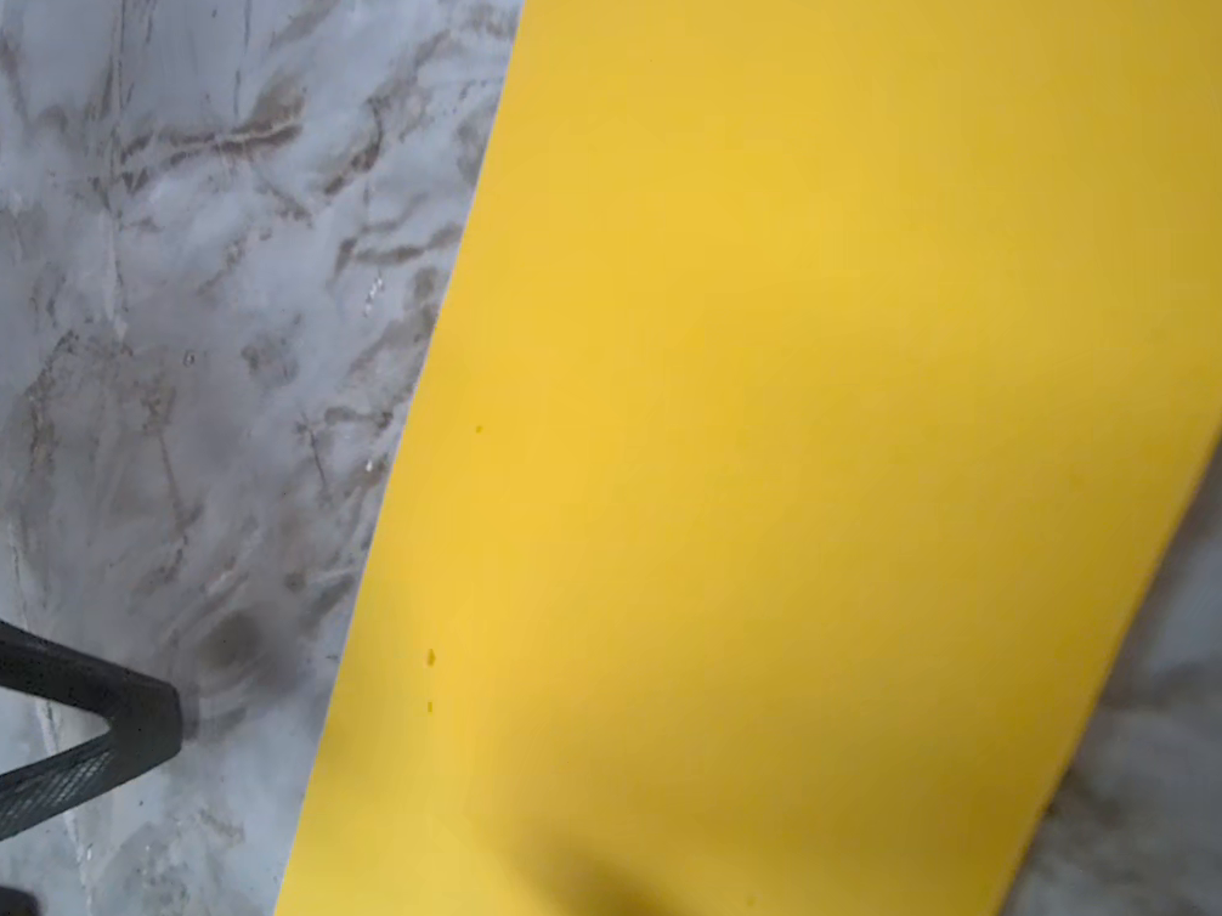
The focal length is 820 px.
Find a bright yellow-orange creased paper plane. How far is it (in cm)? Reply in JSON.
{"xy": [933, 112], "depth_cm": 8.3}
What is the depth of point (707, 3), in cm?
9.9
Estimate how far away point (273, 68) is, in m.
0.16
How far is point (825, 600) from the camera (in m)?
0.09
